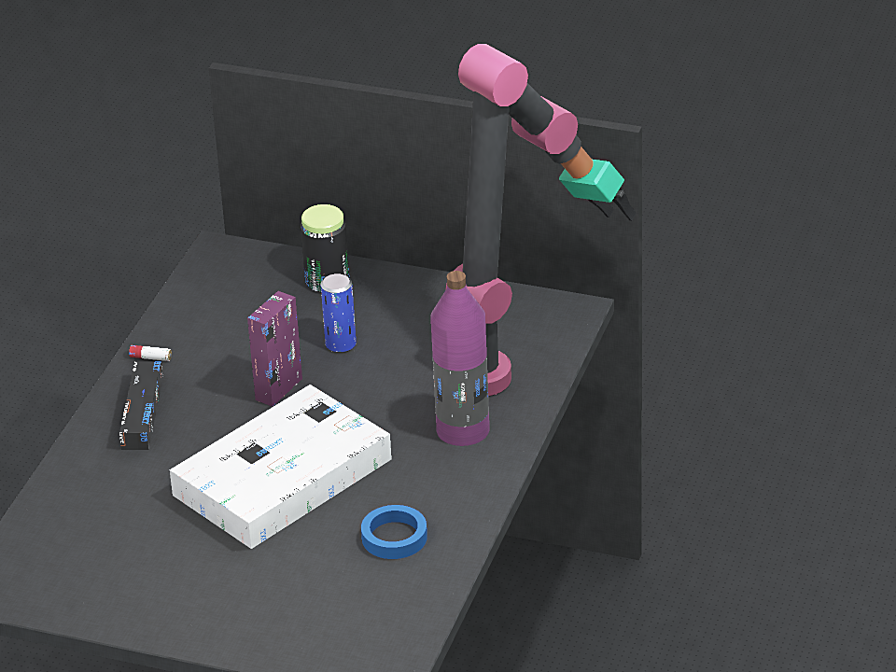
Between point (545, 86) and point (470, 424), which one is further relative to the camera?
point (545, 86)

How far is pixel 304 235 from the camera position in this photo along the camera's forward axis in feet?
17.22

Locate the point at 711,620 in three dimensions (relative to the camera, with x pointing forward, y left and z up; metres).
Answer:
(5.630, -0.491, -0.530)

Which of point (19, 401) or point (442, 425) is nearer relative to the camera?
point (442, 425)

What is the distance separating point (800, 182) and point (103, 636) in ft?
8.72

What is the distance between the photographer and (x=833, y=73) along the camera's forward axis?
714.0 centimetres

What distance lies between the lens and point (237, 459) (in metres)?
4.86

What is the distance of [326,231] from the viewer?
5228 mm

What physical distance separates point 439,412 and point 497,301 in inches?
8.07

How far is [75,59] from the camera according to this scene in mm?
7323

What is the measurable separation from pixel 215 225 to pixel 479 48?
2.06 m

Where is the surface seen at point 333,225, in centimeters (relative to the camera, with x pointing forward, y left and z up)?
(522.8, 19.8, 19.1)

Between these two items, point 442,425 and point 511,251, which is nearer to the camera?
point 442,425

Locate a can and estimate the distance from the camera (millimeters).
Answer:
(338, 313), 5113 millimeters

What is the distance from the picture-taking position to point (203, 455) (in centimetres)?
487.0

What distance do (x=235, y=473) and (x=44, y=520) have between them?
317 mm

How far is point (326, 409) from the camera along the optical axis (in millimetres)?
4955

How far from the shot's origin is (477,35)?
7.34 meters
